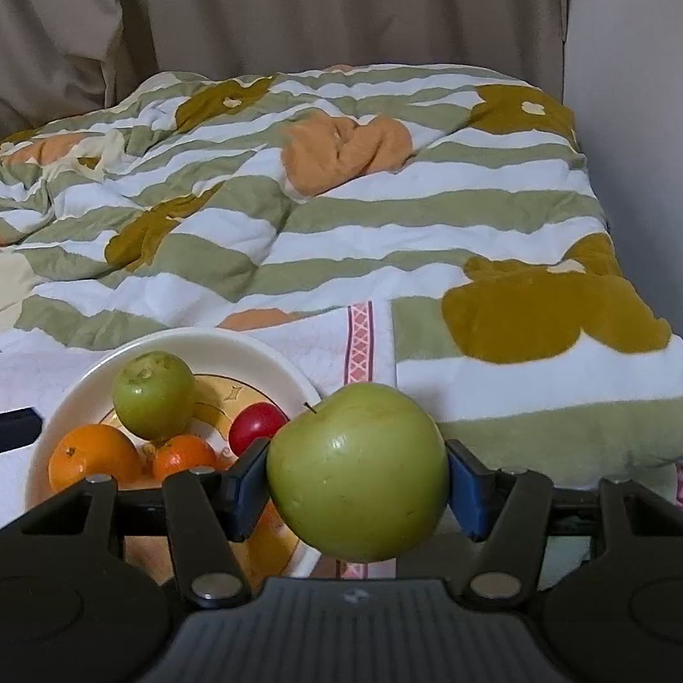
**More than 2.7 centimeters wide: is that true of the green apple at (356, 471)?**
Yep

